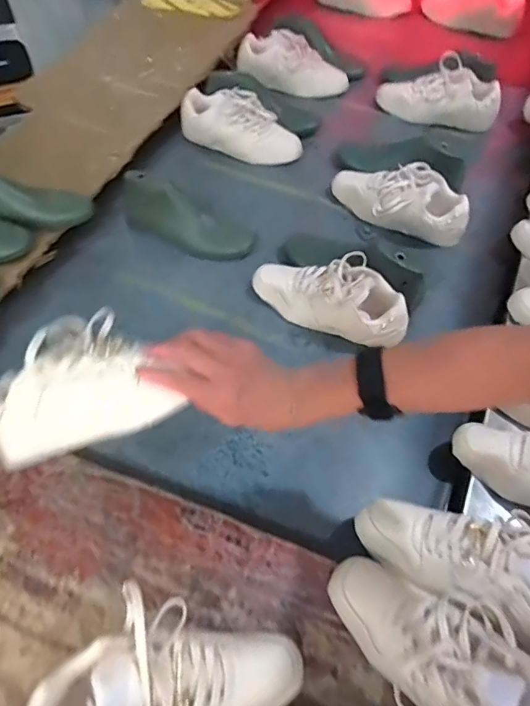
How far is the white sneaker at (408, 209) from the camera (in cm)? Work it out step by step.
Edge pixels: (335, 174), (469, 219)
Physical span across the view: about 26.8 cm
Span in the image = sqrt((469 - 335)^2 + (219 - 174)^2) = 141 px
Focal length: about 490 px
Depth = focal length * physical span / span in the image = 490 * 26.8 / 141 = 93.1 cm
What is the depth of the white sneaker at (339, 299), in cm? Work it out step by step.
Edge pixels: (252, 276), (408, 324)
Physical span across the view: about 26.2 cm
Span in the image = sqrt((408 - 252)^2 + (324 - 276)^2) = 163 px
Depth = focal length * physical span / span in the image = 490 * 26.2 / 163 = 78.8 cm
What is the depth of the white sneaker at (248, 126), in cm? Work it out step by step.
Edge pixels: (181, 103), (302, 148)
Physical span across the view: about 27.2 cm
Span in the image = sqrt((302 - 181)^2 + (148 - 103)^2) = 129 px
Depth = focal length * physical span / span in the image = 490 * 27.2 / 129 = 103.3 cm
